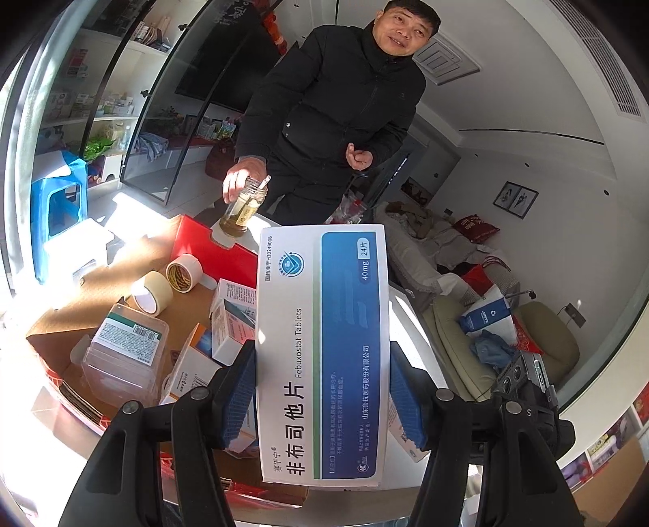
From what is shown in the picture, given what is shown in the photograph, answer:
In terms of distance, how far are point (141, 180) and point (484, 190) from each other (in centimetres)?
410.7

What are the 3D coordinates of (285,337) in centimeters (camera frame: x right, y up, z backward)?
(-1.7, -2.7, -11.3)

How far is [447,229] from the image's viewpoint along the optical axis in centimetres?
308.5

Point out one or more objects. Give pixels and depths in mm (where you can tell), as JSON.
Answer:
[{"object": "febuxostat box", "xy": [323, 349], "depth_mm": 110}, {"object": "man", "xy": [337, 101]}, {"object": "glass jar", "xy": [243, 211]}, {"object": "clear plastic case", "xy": [122, 353]}, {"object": "red box", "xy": [211, 251], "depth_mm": 326}, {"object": "open cardboard carton", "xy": [183, 316], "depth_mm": 290}]

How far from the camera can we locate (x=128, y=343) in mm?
156

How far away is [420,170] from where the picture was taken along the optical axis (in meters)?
4.72

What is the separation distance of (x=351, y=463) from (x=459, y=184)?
4.59m

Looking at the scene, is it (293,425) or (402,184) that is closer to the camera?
(293,425)

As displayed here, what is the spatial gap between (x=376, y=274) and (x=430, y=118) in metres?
4.68

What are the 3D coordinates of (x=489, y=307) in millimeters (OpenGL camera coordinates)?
(975, -167, -1206)

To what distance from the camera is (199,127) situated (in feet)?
6.93

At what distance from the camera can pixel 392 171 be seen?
5.43 metres

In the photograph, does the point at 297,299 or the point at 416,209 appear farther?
the point at 416,209

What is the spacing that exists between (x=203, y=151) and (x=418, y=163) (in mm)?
4331

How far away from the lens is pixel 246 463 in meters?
0.19

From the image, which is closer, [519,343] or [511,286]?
[519,343]

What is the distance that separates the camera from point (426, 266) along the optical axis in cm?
213.1

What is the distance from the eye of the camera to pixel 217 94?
1896 millimetres
